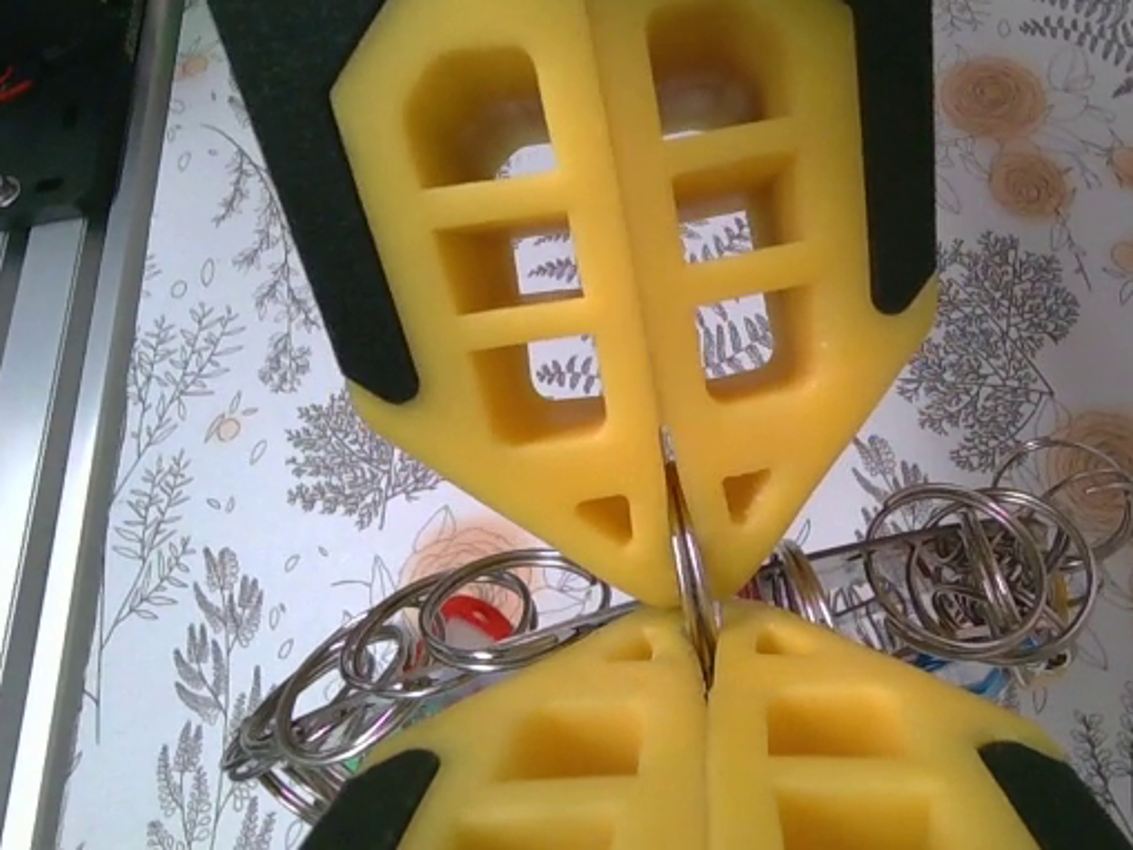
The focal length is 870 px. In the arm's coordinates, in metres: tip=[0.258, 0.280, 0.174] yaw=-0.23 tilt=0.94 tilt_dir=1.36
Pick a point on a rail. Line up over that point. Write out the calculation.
Rail: at (43, 361)
Going straight down, the gripper lands at: (719, 731)
Offset right in the picture ≈ -0.232 m
Offset up in the picture ≈ 0.120 m
Picture right, in the arm's axes = (cos(yaw), sin(yaw)) = (cos(-0.23), sin(-0.23)) = (0.974, -0.228)
Picture up, in the arm's axes = (-sin(yaw), cos(yaw)) = (0.228, 0.974)
Move = offset right · picture right + offset up · picture up = -0.232 · (0.974, -0.228) + 0.120 · (0.228, 0.974) = (-0.199, 0.170) m
New position = tip + move = (0.258, 0.280) + (-0.199, 0.170) = (0.059, 0.450) m
Length of the move = √((-0.199)² + 0.170²) = 0.262 m
Lined up already (within 0.02 m)? 0.262 ≥ 0.02, so no
